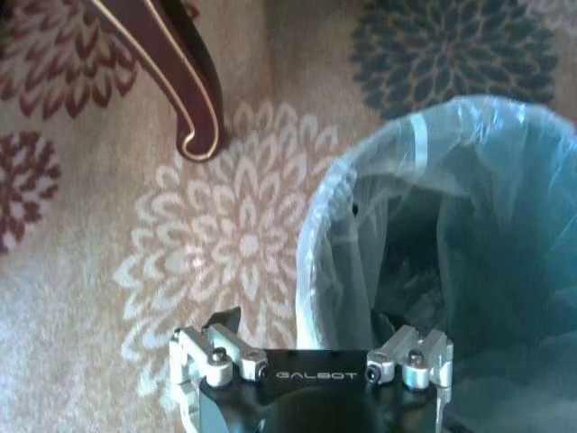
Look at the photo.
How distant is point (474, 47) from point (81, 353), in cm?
86.6cm
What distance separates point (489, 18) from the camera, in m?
0.619m
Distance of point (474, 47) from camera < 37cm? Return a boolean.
False
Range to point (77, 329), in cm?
51.2cm
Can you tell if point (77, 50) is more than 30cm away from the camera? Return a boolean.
True
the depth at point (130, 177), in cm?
60.1cm
